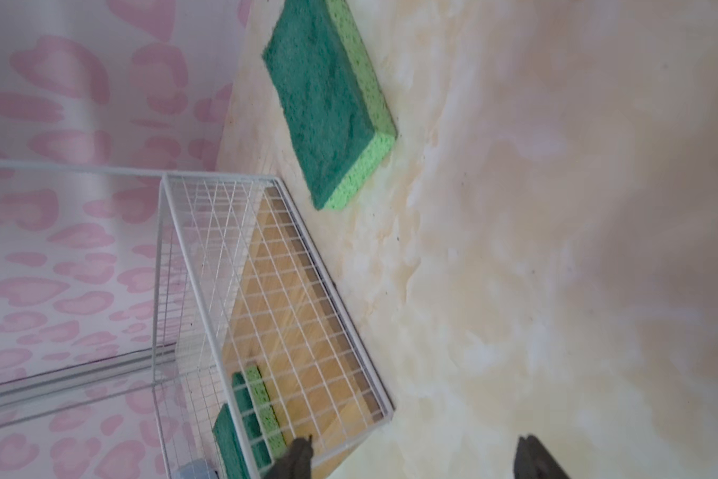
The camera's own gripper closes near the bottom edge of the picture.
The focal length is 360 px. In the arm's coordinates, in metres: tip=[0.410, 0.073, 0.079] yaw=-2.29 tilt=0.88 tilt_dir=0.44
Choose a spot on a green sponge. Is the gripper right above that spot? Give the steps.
Green sponge: at (341, 127)
Spot straight below the gripper: (544, 372)
Error right in the picture ≈ -0.109 m
Error up in the picture ≈ 0.099 m
Picture right, in the arm's axes = (cos(yaw), sin(yaw)) = (cos(-2.29), sin(-2.29)) = (-0.659, -0.752)
Picture up, in the arm's axes = (-sin(yaw), cos(yaw)) = (0.752, -0.659)
Move = error right × picture right + error up × picture up = -0.109 × (-0.659, -0.752) + 0.099 × (0.752, -0.659) = (0.146, 0.017) m
Target = tip + move = (0.410, 0.073) + (0.146, 0.017) = (0.556, 0.090) m
Distance to move = √(0.146² + 0.017²) = 0.147 m
Lined up (within 0.02 m)? 0.147 ≥ 0.02, so no
